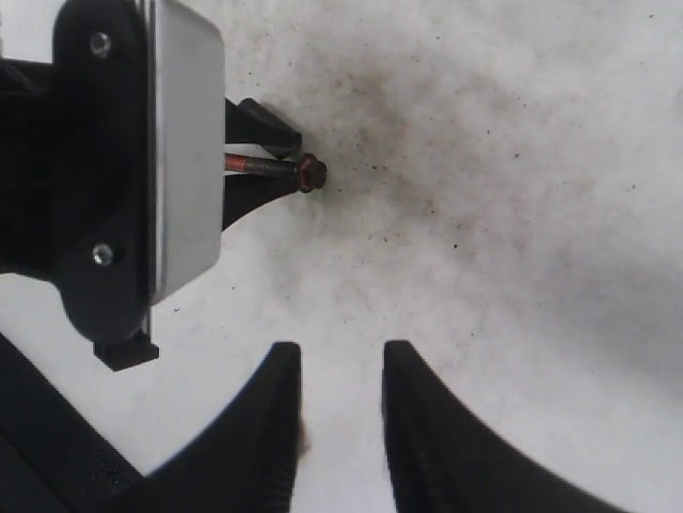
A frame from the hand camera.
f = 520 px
| range to point (x=206, y=464) | 7 cm |
| closer one (point (x=65, y=227), point (x=335, y=83)) | point (x=65, y=227) |
| distance camera to point (x=432, y=60) | 25 cm |
| farther item, point (x=196, y=192) vs point (x=551, y=460) | point (x=551, y=460) |
| depth to point (x=58, y=410) | 39 cm |
